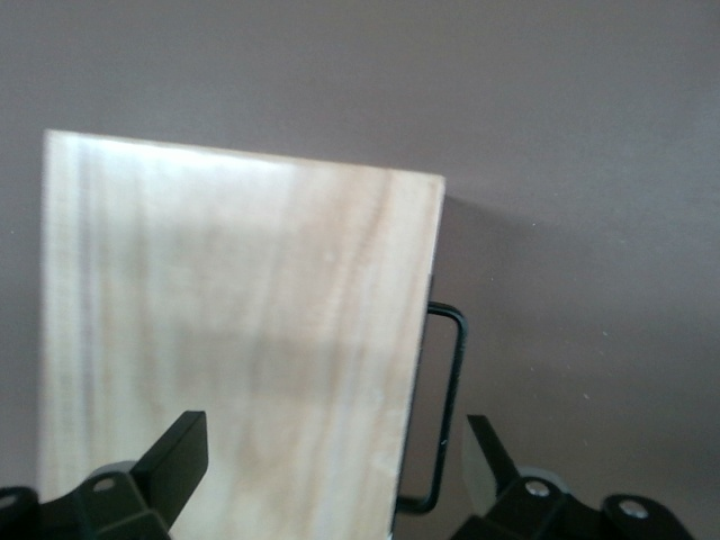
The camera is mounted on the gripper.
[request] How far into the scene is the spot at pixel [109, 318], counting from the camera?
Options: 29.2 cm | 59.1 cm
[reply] 29.2 cm
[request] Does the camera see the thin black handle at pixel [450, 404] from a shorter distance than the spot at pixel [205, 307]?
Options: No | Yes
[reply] No
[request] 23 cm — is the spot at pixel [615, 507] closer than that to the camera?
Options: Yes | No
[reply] Yes
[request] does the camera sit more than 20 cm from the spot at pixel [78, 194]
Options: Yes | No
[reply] Yes
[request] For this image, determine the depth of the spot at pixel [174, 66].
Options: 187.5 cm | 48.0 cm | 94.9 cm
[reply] 48.0 cm
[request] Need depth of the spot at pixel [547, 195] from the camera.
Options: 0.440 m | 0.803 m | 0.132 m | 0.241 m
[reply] 0.440 m
